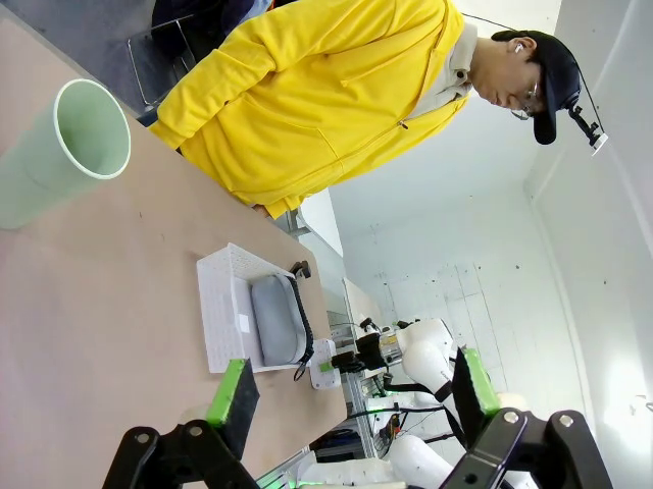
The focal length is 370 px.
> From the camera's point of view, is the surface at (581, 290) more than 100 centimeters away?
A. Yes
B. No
A
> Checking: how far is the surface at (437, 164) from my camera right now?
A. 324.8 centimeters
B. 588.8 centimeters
A
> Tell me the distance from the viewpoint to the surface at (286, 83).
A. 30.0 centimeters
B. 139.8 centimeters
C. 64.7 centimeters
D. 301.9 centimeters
C
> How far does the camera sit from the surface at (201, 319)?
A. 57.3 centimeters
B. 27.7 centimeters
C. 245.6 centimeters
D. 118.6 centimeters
A
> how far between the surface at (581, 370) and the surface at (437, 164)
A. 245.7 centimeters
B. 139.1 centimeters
A
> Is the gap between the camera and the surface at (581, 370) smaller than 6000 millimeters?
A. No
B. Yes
B
